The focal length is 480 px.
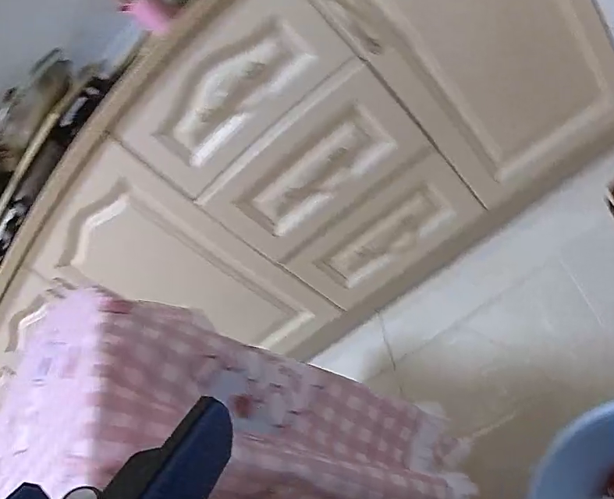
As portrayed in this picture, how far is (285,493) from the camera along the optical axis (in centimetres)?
30.6

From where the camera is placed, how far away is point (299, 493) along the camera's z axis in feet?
1.015

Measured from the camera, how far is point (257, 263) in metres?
1.017

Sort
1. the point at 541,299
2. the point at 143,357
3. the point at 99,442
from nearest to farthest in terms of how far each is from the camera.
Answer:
the point at 99,442 → the point at 143,357 → the point at 541,299

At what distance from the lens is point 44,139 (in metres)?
0.963

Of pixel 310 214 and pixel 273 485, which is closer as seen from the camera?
pixel 273 485

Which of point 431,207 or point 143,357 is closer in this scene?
point 143,357

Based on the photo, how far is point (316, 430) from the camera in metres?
0.400

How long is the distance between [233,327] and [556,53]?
0.914 m

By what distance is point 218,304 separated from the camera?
1.079 m

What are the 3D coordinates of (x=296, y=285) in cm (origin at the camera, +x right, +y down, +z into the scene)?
(-2.3, 7.9, 106.5)

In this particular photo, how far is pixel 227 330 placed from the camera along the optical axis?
1137 millimetres

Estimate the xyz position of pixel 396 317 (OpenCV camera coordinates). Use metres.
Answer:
(0.211, 0.162, 1.124)

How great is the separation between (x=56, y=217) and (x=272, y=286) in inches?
19.58

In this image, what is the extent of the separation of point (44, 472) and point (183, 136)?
640mm

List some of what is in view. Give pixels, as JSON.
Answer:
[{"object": "pink checked cloth", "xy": [233, 467]}]

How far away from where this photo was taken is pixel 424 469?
44.7cm

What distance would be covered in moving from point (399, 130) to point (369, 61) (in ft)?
0.485
